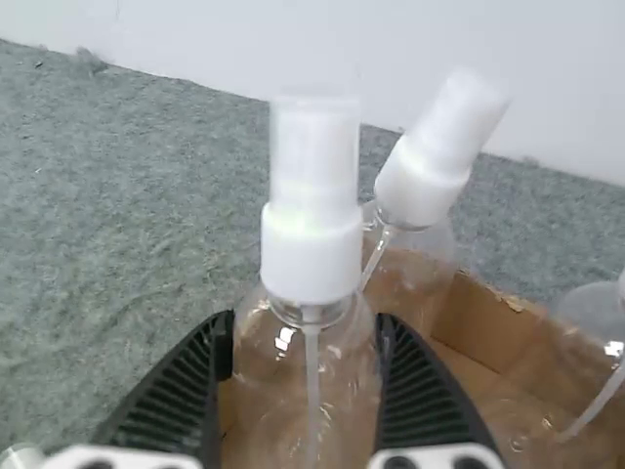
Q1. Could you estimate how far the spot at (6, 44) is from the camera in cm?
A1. 45.1 cm

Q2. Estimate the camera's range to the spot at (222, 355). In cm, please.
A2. 11.8 cm

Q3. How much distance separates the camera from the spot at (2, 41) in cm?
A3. 45.0 cm

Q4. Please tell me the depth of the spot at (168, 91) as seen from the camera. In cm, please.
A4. 40.3 cm

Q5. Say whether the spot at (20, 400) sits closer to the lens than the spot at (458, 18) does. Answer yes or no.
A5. Yes

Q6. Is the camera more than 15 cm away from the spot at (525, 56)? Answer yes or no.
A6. Yes

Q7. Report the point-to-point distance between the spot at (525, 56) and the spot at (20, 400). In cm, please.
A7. 36.7 cm

